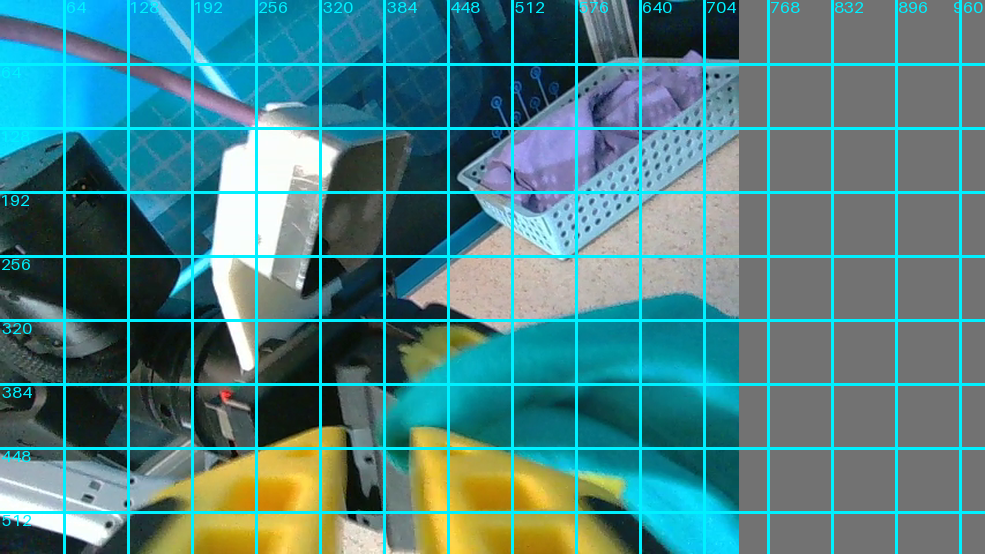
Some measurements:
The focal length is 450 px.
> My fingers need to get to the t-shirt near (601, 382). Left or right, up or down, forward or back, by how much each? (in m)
Right 0.051 m, up 0.006 m, forward 0.015 m
